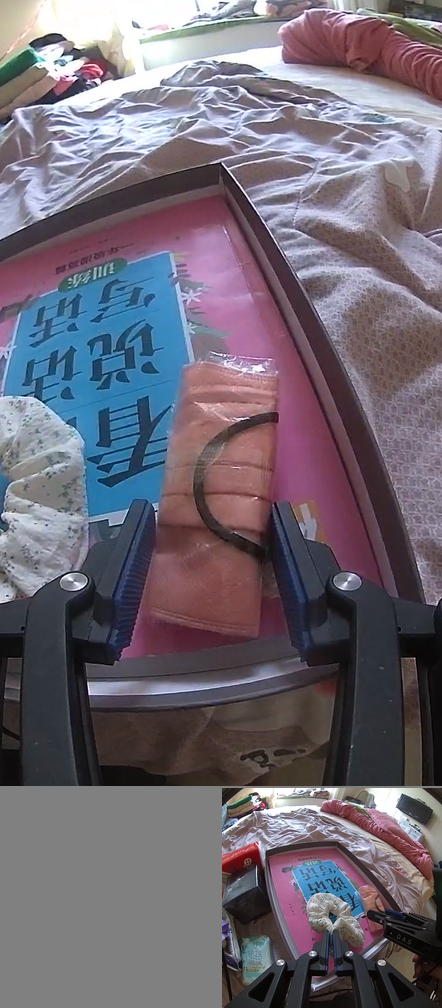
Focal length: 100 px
Q: Does the surface at <306, 875> or the pink quilt at <383, 830> sit farther from the camera?
A: the pink quilt at <383, 830>
Q: From the camera's point of view, how much farther is the shallow grey box at <302, 846> than the white floral scrunchie at <332, 913> in mm?
A: Roughly 98 millimeters.
Q: Now find how far the black box at <242, 892> is from the white floral scrunchie at <332, 913>. In mm, please.
A: Best guess: 144 millimeters.
Q: Tell me the distance from the viewpoint to the green tissue pack at <254, 955>. In mm, please.
A: That's 94 millimeters.
Q: Could you tell me how far apart the shallow grey box at <302, 846> and the green tissue pack at <254, 955> really are in mm?
A: The distance is about 280 millimeters.
Q: How far off is the black box at <242, 892> from whoever took this picture in mm?
A: The black box at <242, 892> sits about 107 millimeters away.
Q: Which is the more distant of the surface at <340, 969> and the surface at <256, 857>?
A: That's the surface at <256, 857>.
